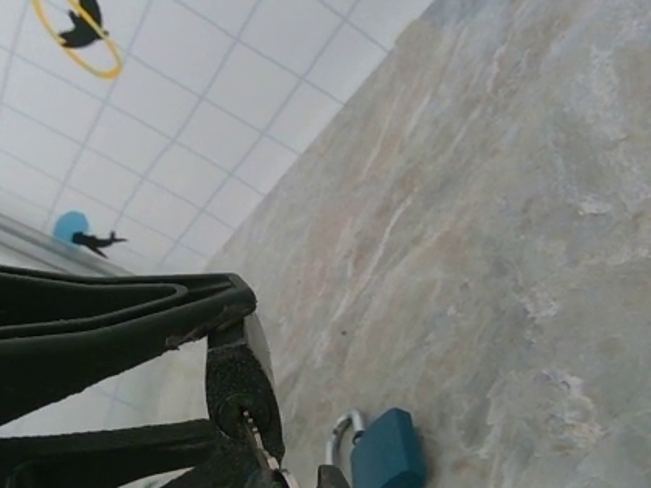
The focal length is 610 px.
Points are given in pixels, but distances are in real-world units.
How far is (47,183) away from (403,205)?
1.741 ft

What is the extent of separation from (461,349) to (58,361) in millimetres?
191

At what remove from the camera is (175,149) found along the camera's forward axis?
0.665m

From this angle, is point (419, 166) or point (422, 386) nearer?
point (422, 386)

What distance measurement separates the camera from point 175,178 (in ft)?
2.286

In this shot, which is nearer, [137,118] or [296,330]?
[296,330]

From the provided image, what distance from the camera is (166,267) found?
32.17 inches

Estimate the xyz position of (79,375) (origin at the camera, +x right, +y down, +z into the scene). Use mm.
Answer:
(-41, 22, 97)

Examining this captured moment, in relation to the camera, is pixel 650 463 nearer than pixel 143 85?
Yes

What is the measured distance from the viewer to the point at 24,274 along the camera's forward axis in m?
0.124

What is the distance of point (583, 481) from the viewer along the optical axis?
0.586 feet

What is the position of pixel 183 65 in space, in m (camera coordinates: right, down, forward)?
(-0.137, -0.171, 0.588)

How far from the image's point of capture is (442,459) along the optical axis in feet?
0.764

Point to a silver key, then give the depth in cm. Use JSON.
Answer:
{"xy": [262, 446], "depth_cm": 11.6}

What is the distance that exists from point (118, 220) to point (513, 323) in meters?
0.623

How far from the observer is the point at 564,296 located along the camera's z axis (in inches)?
8.67

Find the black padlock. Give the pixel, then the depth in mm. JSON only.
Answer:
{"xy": [237, 384], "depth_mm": 110}

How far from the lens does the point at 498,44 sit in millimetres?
353

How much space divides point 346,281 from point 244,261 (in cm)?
24.3

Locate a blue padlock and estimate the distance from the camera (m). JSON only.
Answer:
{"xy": [385, 453], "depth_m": 0.239}
